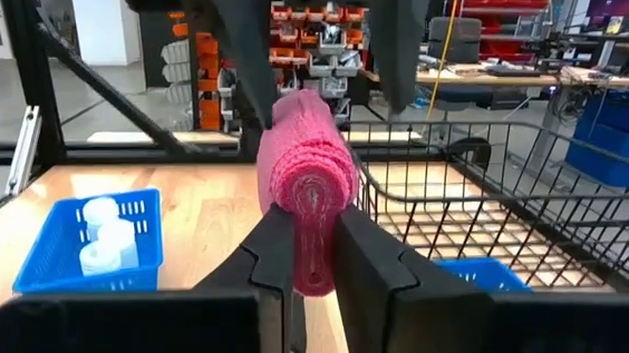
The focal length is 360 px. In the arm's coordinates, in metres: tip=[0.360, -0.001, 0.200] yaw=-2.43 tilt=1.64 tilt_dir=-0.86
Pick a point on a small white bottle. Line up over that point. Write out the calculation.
Small white bottle: at (117, 232)
Spot straight below the gripper: (308, 214)
Error right in the image ≈ -0.159 m
Error up in the image ≈ 0.206 m (measured in the arm's xy plane; from this camera angle, the point appears below the landing spot)
Image right, in the arm's axes = (cos(yaw), sin(yaw)) = (cos(-2.43), sin(-2.43)) = (-0.757, -0.653)
Image up, in the arm's axes = (-sin(yaw), cos(yaw)) = (0.653, -0.757)
Move = error right × image right + error up × image up = -0.159 × (-0.757, -0.653) + 0.206 × (0.653, -0.757) = (0.255, -0.052) m
New position = tip + move = (0.360, -0.001) + (0.255, -0.052) = (0.615, -0.053) m
Distance to move = √(0.255² + (-0.052)²) = 0.260 m
Lined up to begin with (within 0.02 m)? 0.260 ≥ 0.02, so no
